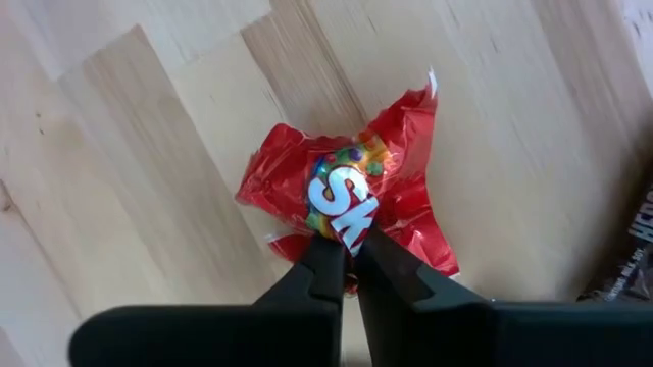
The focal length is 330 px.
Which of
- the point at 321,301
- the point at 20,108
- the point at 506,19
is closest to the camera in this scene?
the point at 321,301

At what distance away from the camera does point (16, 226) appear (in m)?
0.135

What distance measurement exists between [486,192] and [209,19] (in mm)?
104

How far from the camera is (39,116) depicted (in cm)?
12.3

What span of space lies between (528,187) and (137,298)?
0.489 feet

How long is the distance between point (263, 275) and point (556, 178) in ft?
0.334

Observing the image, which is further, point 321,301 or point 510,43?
point 510,43

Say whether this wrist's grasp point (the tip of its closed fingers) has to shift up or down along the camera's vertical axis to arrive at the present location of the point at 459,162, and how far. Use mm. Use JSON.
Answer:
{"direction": "up", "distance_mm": 24}

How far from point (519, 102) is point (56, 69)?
0.512 feet

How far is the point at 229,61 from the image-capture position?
108 millimetres

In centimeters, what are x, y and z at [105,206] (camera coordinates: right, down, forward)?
(-8.4, 1.0, 12.7)

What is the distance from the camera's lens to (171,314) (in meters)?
0.035

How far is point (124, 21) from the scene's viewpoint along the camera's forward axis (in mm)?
111

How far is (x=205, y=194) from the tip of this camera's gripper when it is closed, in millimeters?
56

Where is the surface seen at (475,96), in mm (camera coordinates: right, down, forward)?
(45, -25, 99)

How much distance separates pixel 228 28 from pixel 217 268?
85 mm

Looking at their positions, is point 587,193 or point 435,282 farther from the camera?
point 587,193

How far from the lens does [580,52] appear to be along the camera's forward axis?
92 mm

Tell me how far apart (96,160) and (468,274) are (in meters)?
0.140

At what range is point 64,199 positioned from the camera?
12.9 cm

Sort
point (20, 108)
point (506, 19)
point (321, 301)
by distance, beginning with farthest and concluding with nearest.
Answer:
point (20, 108)
point (506, 19)
point (321, 301)

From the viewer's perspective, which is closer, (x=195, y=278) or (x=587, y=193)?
(x=587, y=193)

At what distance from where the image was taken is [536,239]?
0.343ft

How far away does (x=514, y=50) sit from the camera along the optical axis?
0.095 metres

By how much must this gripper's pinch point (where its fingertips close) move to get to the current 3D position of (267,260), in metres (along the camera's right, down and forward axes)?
(-0.031, 0.010, 0.012)

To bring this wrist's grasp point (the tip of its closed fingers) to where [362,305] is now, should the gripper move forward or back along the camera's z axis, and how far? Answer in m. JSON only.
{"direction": "back", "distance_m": 0.020}

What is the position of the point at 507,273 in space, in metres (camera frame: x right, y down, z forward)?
(0.060, 0.030, 0.108)
